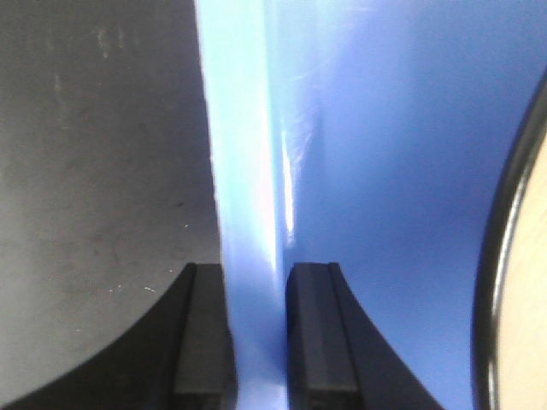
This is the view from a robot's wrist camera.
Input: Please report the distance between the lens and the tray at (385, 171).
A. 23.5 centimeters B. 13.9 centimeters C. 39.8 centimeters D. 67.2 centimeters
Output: B.
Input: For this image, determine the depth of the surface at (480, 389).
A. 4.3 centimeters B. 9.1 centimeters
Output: B.
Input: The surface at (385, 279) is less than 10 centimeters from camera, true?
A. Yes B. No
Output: B.
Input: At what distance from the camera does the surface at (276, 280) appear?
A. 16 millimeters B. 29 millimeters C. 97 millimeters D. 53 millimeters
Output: C.
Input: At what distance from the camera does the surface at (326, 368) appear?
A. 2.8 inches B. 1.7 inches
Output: A.
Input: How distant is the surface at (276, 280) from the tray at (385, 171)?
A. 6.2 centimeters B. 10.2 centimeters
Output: A.
